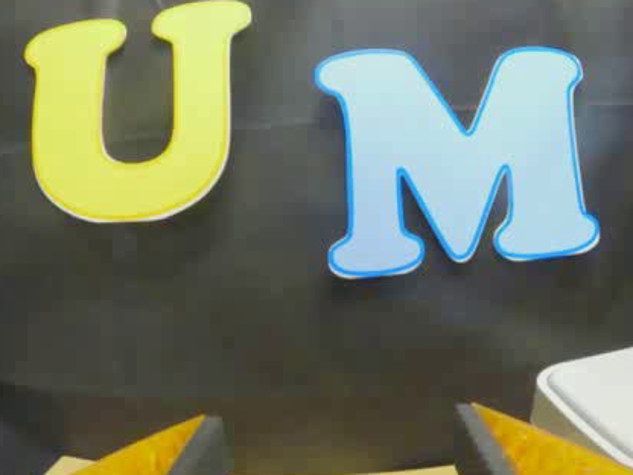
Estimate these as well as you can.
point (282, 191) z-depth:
0.632 m
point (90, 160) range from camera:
0.617 m
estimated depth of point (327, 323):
0.646 m
